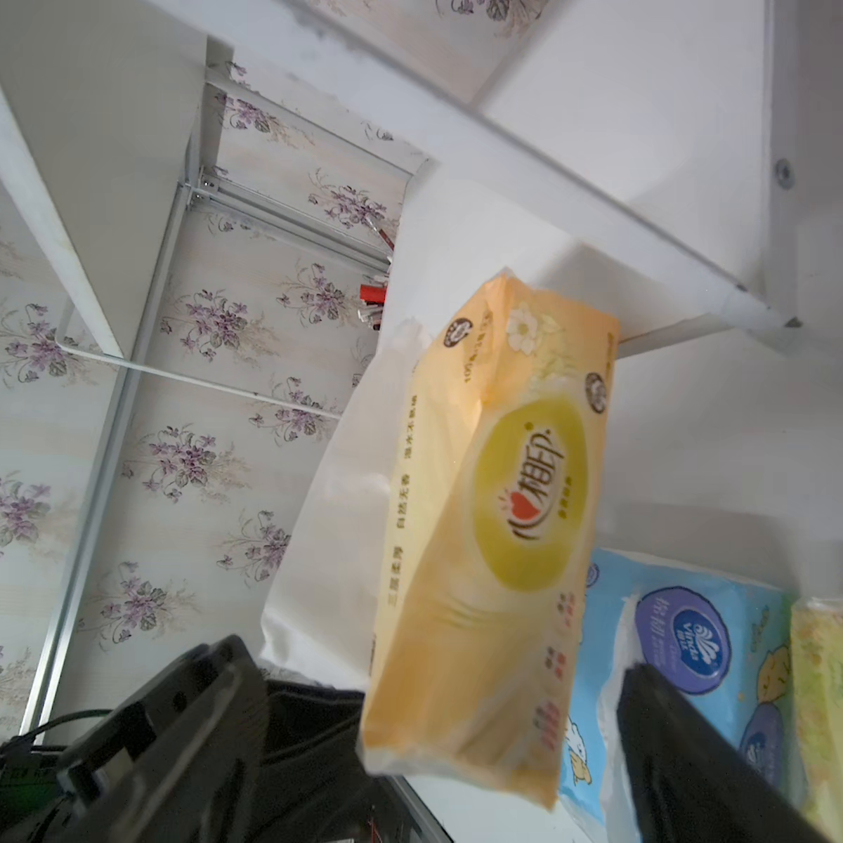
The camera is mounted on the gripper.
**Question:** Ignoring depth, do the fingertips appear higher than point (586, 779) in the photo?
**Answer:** yes

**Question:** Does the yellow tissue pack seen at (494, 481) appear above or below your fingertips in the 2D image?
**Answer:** above

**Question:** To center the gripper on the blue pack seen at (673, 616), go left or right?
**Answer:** right

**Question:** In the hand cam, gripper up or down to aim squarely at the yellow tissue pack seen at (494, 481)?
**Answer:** up

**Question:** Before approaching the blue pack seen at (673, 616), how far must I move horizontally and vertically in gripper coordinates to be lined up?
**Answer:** 4 inches right; 4 inches down

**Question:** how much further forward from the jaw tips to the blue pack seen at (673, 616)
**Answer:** 4 inches

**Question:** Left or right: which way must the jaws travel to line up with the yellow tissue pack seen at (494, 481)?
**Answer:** right

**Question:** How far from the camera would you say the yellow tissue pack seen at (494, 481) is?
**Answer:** 5 inches

